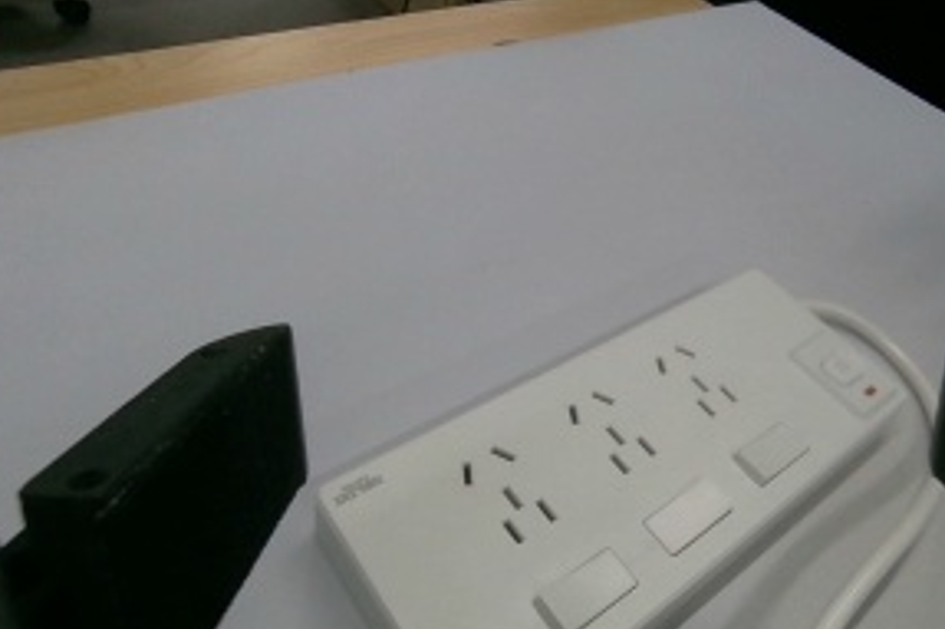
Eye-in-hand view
Along the viewing direction, how far away is the switch at x=584, y=594?
A: 4 inches
B: 8 inches
=> B
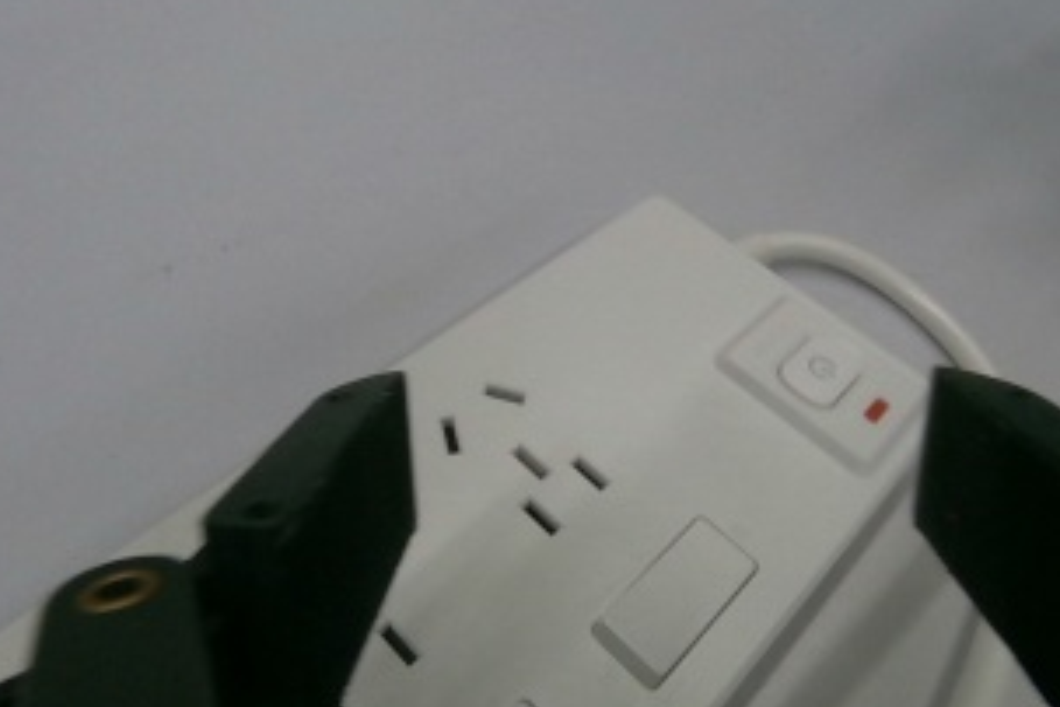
Along the viewing direction, how far away is the white square power button at x=816, y=369?
A: 6 inches
B: 4 inches
=> A
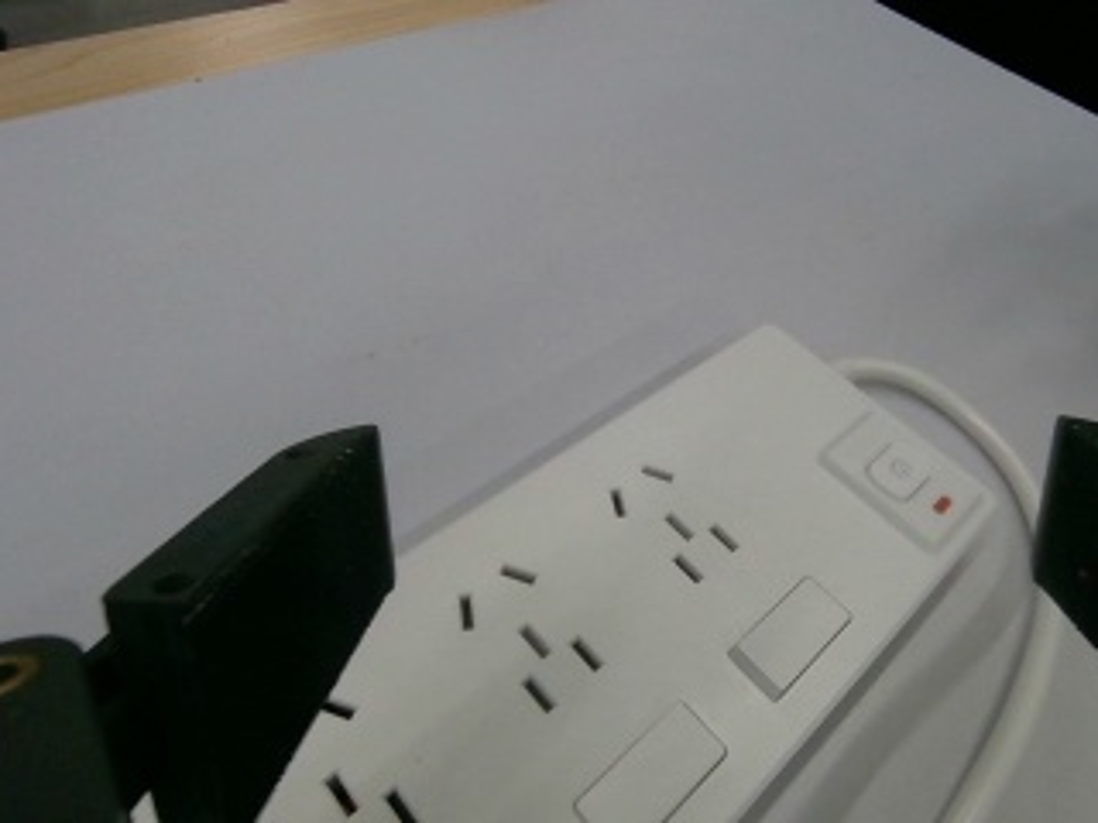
Along the viewing direction, how far away is the switch at x=784, y=642?
A: 44 inches
B: 6 inches
C: 23 inches
D: 12 inches
=> B
